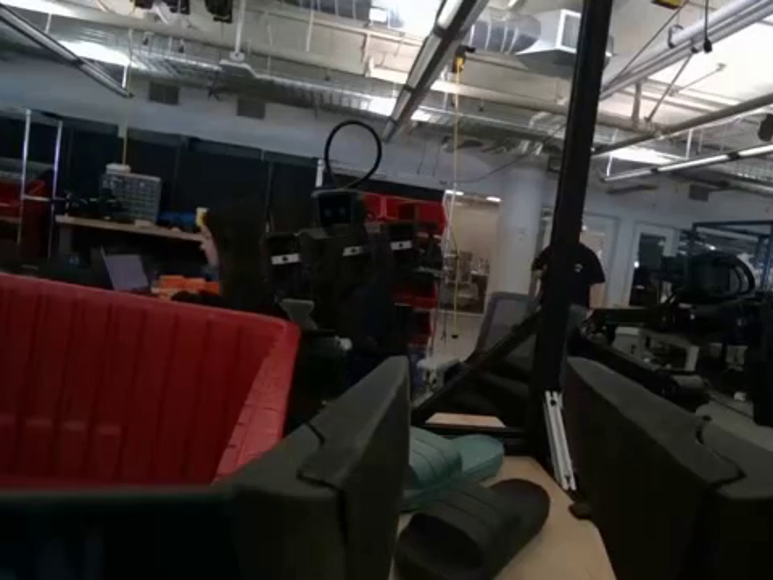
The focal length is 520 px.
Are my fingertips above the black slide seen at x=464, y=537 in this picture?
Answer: yes
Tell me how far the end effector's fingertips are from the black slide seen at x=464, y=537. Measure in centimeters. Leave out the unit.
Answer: 43.0
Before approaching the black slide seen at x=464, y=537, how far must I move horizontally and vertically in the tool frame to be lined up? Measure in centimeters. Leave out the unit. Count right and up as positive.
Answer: 1.0, -32.3
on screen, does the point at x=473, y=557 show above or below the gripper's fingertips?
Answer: below
